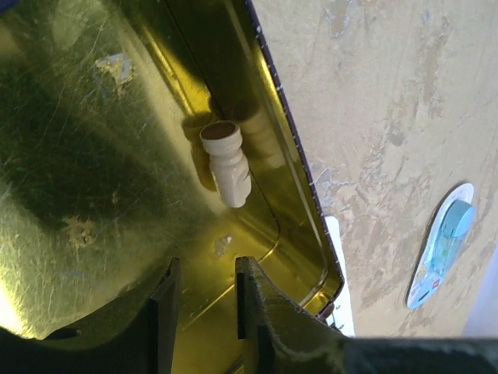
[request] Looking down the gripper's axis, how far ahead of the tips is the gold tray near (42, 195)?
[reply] The axial distance from the jaws to the gold tray near (42, 195) is 0.7 cm.
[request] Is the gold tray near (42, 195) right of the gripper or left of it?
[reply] The gold tray near (42, 195) lies to the gripper's left.
